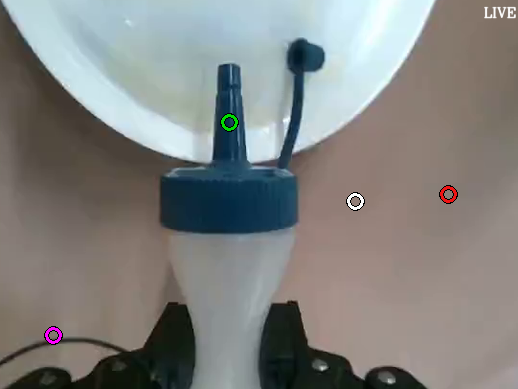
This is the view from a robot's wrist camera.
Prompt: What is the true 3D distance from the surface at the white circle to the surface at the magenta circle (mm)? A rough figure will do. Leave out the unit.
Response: 210

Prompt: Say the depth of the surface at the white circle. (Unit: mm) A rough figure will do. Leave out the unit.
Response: 257

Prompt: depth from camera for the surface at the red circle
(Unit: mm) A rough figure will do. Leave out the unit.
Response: 294

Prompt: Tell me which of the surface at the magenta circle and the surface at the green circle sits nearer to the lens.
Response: surface at the green circle

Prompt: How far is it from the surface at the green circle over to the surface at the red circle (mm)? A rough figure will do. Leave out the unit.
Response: 233

